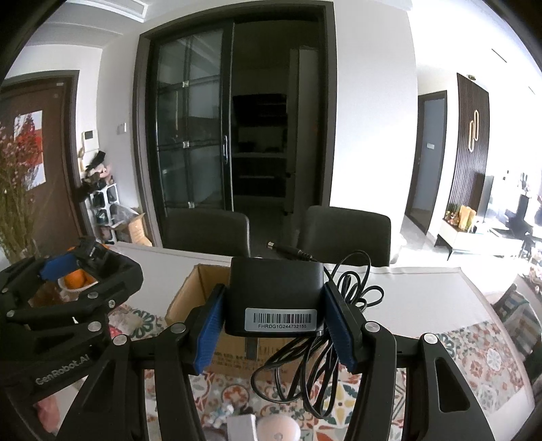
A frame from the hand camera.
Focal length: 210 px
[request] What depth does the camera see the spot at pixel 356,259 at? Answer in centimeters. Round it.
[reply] It's 77 centimeters away.
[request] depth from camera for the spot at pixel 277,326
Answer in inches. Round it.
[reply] Estimated at 4 inches.
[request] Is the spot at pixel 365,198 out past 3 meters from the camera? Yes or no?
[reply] No
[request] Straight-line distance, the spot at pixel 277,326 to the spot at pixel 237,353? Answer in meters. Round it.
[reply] ~0.22 meters
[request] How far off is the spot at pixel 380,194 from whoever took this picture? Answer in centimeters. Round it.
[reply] 132 centimeters or so.
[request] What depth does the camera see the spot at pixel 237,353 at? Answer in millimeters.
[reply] The camera is 265 millimeters from the spot at pixel 237,353.
